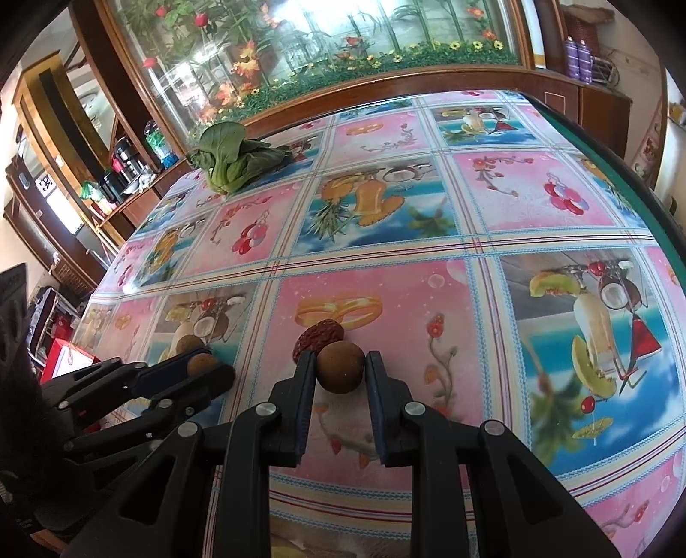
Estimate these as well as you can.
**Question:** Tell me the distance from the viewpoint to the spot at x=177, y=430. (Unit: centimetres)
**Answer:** 6.2 cm

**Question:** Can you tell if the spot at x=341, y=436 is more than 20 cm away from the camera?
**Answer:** no

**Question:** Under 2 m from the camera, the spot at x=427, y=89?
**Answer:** yes

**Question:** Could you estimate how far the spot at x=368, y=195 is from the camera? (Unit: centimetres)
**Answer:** 21.2 cm

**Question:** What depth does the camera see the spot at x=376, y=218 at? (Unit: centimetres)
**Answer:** 19.0 cm

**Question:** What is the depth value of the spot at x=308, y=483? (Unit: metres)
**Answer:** 0.096 m

